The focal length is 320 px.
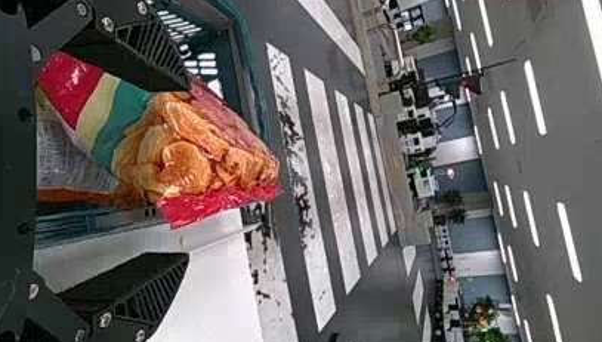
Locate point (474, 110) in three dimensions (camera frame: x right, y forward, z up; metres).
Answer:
(6.716, 12.303, 2.358)

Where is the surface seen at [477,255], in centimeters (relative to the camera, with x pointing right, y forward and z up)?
(745.7, 1340.2, -357.9)

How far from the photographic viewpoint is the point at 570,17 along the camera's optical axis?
11.975ft

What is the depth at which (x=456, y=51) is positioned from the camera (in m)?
13.351

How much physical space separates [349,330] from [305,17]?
330.1 centimetres

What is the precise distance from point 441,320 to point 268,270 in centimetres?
820.7

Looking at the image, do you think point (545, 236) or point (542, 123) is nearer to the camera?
point (542, 123)

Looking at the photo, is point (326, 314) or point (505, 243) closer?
point (326, 314)

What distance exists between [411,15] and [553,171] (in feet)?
36.202

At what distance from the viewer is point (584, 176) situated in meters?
4.059

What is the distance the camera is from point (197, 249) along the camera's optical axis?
40.0 centimetres

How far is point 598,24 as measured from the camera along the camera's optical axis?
9.949ft

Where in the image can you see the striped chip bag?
(181, 154)

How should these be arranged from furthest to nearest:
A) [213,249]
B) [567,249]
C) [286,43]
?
1. [567,249]
2. [286,43]
3. [213,249]

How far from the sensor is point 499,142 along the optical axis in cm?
911.0

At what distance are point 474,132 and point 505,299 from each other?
22.737 ft

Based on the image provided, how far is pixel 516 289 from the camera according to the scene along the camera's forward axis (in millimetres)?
10535

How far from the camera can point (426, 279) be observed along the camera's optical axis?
29.103ft
